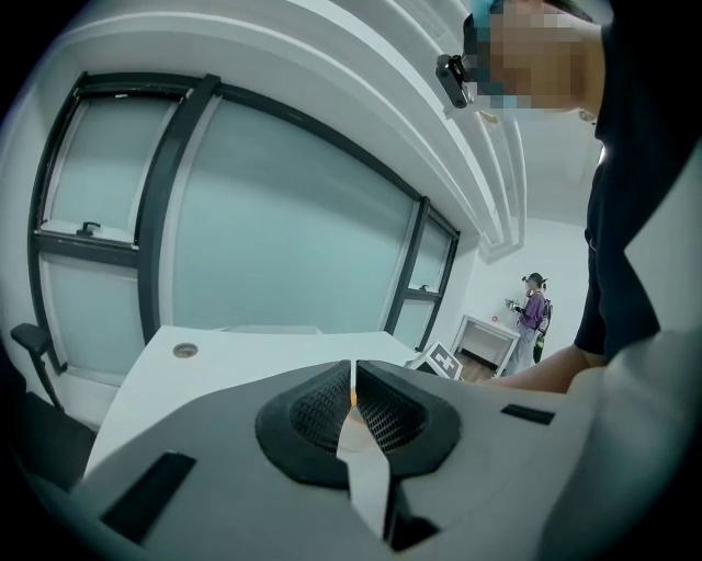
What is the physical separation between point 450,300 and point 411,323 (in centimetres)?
58.9

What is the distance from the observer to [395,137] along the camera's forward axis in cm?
72.1

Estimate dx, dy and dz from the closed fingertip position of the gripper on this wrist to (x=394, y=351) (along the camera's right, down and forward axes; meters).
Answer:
(0.165, 0.247, 0.542)

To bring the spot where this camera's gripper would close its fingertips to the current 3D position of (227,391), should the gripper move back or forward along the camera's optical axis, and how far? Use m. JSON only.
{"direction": "back", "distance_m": 0.048}

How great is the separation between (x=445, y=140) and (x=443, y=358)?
4.280 feet

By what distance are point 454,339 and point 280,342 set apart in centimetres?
250.6

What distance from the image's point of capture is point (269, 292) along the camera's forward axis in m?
0.884

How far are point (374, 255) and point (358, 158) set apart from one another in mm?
708

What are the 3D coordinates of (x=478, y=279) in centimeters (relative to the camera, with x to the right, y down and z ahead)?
(197.4, 0.4, 223.7)

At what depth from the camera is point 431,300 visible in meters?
1.980

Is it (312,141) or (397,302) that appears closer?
(312,141)

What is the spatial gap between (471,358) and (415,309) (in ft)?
5.816

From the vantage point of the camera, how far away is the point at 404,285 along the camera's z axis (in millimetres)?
1419

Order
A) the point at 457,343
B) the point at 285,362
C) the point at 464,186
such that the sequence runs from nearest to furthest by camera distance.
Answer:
the point at 285,362
the point at 464,186
the point at 457,343

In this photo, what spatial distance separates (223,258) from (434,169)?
1371 millimetres

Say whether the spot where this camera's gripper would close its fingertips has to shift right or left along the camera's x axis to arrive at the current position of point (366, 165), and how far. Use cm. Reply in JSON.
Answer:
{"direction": "right", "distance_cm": 8.9}

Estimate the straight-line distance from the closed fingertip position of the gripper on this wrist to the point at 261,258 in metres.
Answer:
0.878

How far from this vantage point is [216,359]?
1.054ft

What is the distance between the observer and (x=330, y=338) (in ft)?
2.076

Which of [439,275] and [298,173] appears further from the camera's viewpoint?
[439,275]

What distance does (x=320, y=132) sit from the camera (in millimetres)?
749

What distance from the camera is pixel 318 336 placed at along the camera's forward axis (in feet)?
2.014

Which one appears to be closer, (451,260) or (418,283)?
(418,283)

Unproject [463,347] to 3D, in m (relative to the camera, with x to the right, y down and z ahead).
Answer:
(1.961, 1.215, 2.503)

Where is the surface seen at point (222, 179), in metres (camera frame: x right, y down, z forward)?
(-0.623, -0.481, 0.594)

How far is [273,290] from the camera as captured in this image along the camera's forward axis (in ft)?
2.942

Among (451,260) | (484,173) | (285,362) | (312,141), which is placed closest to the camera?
(285,362)
